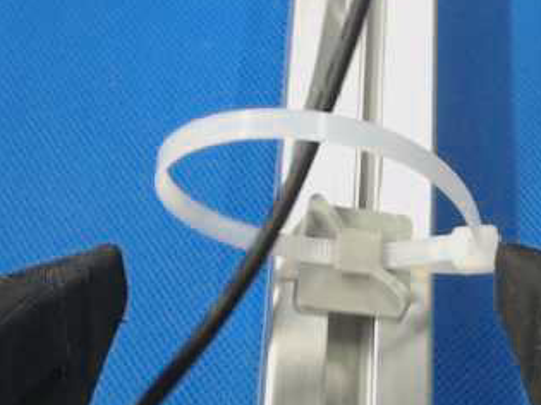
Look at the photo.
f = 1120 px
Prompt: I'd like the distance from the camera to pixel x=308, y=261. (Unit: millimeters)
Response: I'd say 193 mm.

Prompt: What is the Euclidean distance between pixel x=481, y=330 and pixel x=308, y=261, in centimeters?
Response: My estimate is 5.1 cm.

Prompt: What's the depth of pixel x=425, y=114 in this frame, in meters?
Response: Close to 0.217 m.

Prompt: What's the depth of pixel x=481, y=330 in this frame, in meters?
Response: Roughly 0.226 m.

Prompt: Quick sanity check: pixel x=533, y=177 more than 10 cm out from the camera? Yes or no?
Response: yes

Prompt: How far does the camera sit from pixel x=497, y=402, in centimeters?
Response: It's 21.9 cm away.

